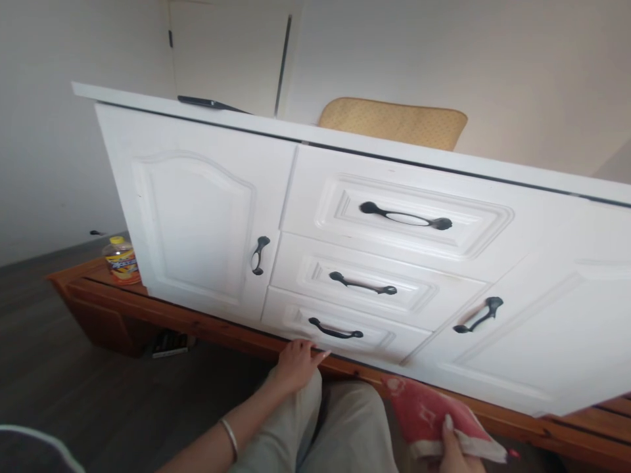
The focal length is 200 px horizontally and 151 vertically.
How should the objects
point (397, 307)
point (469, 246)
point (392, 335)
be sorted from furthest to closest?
point (392, 335)
point (397, 307)
point (469, 246)

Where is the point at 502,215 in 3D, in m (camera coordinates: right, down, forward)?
(0.267, -0.041, 0.287)

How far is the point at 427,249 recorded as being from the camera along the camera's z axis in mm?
342

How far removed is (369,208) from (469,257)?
0.653ft

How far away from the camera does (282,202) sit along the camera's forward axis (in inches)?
14.75

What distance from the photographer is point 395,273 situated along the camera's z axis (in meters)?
0.396

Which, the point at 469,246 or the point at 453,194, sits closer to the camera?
the point at 453,194

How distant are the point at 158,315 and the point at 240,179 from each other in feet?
2.272

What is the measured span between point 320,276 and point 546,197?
0.397 meters

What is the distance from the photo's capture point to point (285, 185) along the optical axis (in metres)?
0.352

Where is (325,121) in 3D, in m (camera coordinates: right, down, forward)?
(0.071, -1.060, 1.384)

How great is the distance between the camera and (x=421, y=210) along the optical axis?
1.013 feet

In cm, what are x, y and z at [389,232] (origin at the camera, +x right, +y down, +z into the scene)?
(12.4, -0.9, 33.9)

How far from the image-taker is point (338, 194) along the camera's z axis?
32.8 centimetres

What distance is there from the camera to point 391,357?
0.545 meters

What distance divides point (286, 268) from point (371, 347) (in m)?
0.365

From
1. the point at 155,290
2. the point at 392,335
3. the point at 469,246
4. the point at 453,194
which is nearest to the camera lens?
the point at 453,194

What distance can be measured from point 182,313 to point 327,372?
1.677ft

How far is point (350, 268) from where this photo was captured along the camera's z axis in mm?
414

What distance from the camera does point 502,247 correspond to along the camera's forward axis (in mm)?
313

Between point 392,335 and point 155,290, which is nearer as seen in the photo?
point 392,335

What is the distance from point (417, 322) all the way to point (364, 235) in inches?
12.22

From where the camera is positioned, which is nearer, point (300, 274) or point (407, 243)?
point (407, 243)
